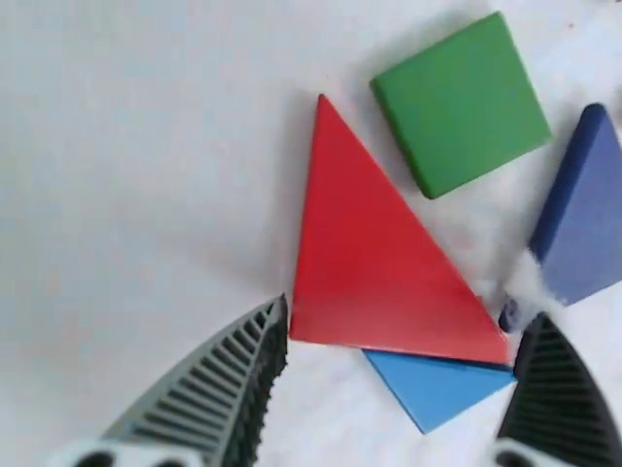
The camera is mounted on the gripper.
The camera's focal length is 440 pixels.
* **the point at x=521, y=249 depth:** 12.9 cm
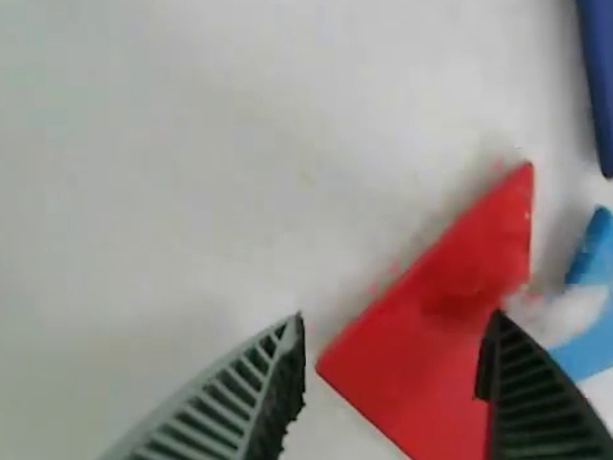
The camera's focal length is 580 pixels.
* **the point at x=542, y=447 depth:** 8.7 cm
